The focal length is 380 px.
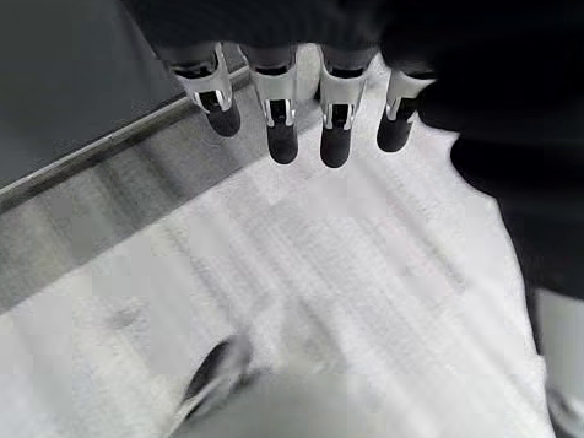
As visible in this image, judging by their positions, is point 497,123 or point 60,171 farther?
point 60,171

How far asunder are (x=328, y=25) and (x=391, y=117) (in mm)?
81

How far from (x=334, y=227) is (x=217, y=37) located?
580 millimetres

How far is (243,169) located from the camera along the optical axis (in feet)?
2.262

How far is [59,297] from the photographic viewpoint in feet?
2.147

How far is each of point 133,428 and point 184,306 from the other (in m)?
0.191

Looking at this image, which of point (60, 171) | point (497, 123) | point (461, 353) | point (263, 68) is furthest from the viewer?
point (60, 171)

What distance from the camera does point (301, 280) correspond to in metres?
0.626

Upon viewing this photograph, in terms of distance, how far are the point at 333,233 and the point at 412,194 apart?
16.9cm

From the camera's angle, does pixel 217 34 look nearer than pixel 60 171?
Yes

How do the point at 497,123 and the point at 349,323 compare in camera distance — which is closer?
the point at 497,123

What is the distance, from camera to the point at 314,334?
60.3cm

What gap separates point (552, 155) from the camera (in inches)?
2.86

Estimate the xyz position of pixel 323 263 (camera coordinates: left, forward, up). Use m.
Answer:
(-0.053, 0.637, -0.074)

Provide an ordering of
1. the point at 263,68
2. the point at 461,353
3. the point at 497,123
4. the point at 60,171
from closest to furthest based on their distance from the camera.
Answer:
the point at 497,123, the point at 263,68, the point at 461,353, the point at 60,171

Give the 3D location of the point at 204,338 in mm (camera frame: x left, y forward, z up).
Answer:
(137, 616, -188)

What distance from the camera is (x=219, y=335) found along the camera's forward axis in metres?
0.611

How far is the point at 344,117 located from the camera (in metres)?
0.159

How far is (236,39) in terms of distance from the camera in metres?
0.088

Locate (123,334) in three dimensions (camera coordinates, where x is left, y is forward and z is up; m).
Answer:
(0.270, 0.639, -0.186)

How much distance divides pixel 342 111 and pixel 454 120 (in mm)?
81

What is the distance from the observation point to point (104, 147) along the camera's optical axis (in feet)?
2.448

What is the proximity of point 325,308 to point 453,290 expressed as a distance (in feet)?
0.729
